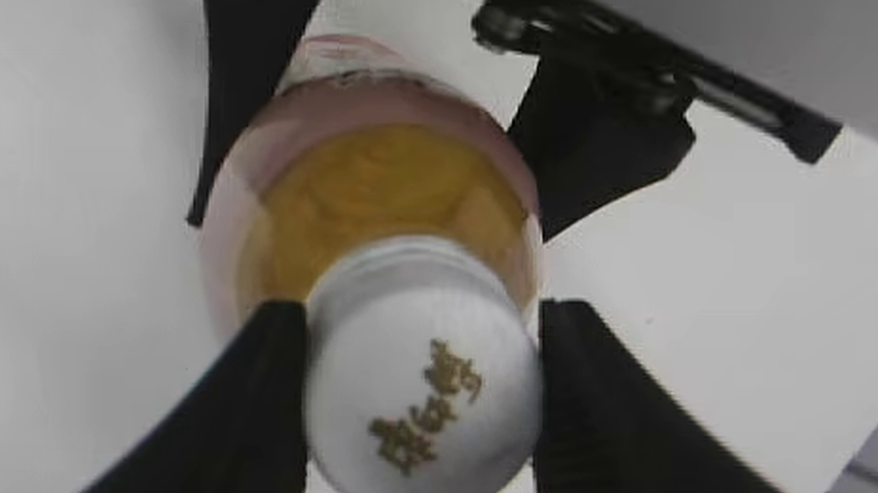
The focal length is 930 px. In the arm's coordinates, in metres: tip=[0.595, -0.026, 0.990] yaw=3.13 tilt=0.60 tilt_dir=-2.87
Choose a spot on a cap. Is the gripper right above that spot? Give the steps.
Cap: pixel (425, 399)
Spot straight below the gripper: (425, 378)
Offset right in the image: about -0.009 m
Offset up in the image: about 0.006 m (measured parallel to the ground, though from here the point appears below the landing spot)
Image right, in the arm's axes = (cos(yaw), sin(yaw)) = (cos(3.13), sin(3.13)) = (-1.000, 0.012)
Image up, in the arm's axes = (-sin(yaw), cos(yaw)) = (-0.012, -1.000)
Move = offset right * image right + offset up * image up = -0.009 * (-1.000, 0.012) + 0.006 * (-0.012, -1.000) = (0.009, -0.006) m
New position = tip + move = (0.595, -0.026) + (0.009, -0.006) = (0.604, -0.032) m
Distance to move = sqrt(0.009^2 + (-0.006)^2) = 0.011 m
Lined up (within 0.02 m)? 0.011 < 0.02, so yes
